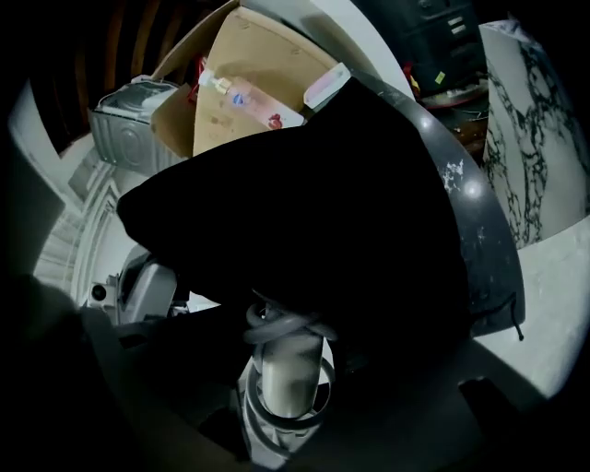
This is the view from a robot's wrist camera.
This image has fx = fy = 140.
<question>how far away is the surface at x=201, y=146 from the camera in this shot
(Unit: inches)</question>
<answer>Around 15.2 in.</answer>
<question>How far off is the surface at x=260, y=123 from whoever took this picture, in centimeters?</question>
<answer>Around 35.0 cm.</answer>
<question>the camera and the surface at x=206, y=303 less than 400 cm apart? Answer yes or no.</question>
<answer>Yes.</answer>
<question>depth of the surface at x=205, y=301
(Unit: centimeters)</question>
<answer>Around 174.9 cm.</answer>
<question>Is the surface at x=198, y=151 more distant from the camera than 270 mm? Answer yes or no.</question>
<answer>Yes.</answer>
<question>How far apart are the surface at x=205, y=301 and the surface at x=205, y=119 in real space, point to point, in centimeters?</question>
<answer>Around 227.1 cm.</answer>
